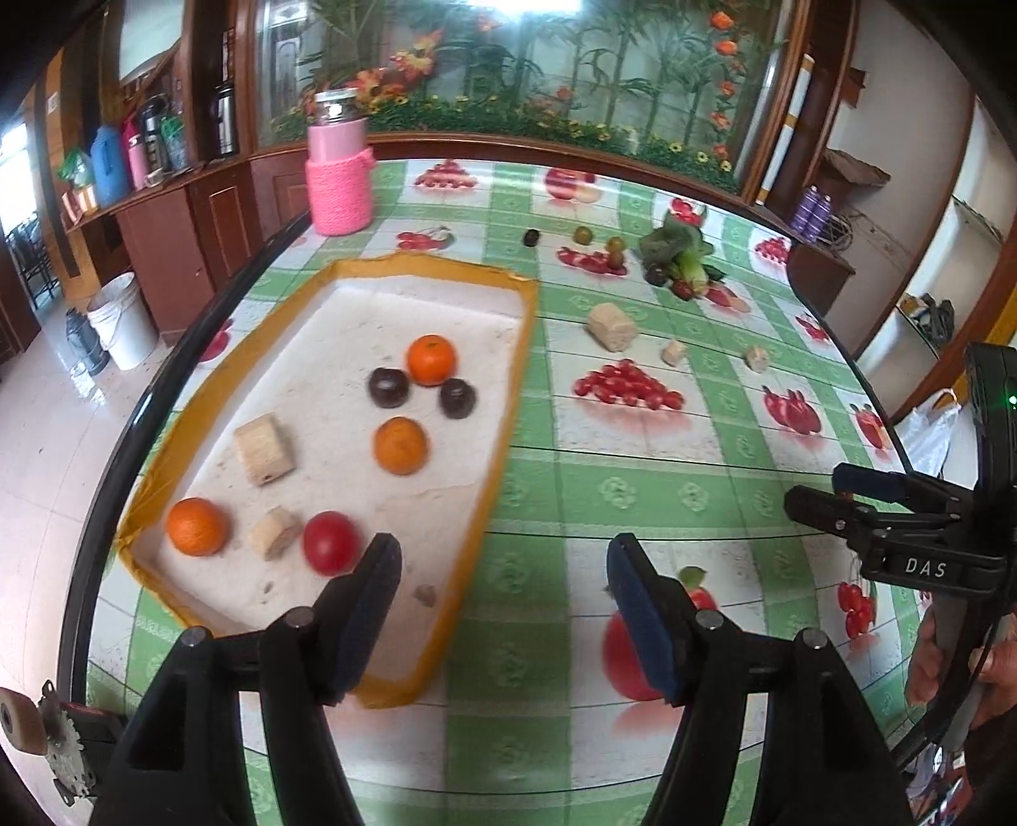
Imagine someone sliding the red fruit at pixel (329, 542) over to the beige block at pixel (612, 326). Right or left, in the image? Answer in JSON.
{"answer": "right"}

is the beige block at pixel (612, 326) less than 0.09 meters across
Answer in JSON.
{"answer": true}

Which direction, right or left, gets the beige block at pixel (612, 326) over to the pink knit-covered jar? Answer in JSON.
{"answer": "left"}

Taking the red fruit at pixel (329, 542) as the reference, is the beige block at pixel (612, 326) farther or closer from the camera's point of view? Answer in JSON.
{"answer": "farther"}

Quick one: in the image, is the beige block at pixel (612, 326) down or up from the pink knit-covered jar? Answer in JSON.
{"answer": "down"}

